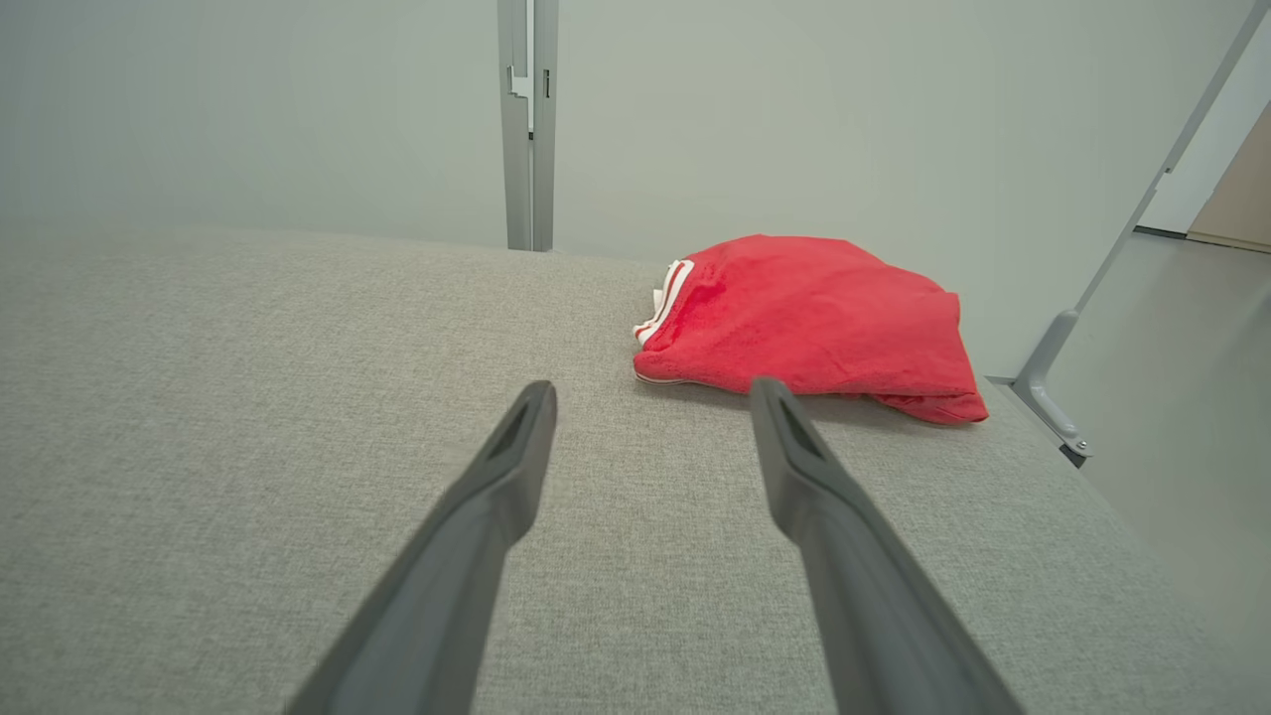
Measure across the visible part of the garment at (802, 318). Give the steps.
Real span ≈ 19.2 cm
Edge pixels: (656, 298), (962, 341)
Span in pixels = √((962 − 656)² + (341 − 298)²) = 309 px
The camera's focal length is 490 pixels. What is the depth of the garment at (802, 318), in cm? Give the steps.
Distance = focal length × real span / span in pixels = 490 × 19.2 / 309 = 30.4 cm
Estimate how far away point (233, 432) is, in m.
0.240
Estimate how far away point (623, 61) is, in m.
0.684
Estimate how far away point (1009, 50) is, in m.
0.679
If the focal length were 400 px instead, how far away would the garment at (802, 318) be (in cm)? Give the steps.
Distance = focal length × real span / span in pixels = 400 × 19.2 / 309 = 24.9 cm
